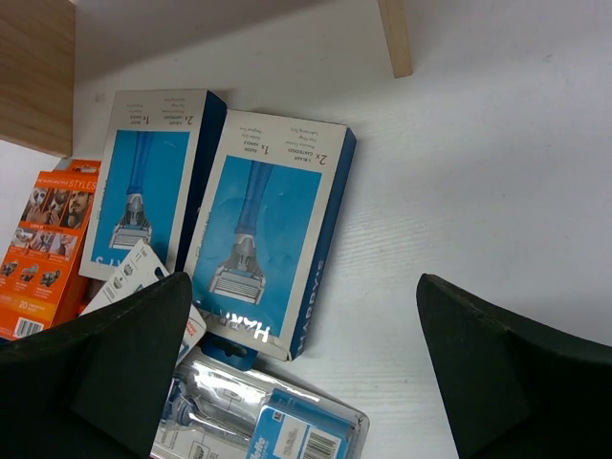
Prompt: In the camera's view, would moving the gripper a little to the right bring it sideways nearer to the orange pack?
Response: no

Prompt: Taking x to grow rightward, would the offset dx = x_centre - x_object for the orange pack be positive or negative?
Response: positive

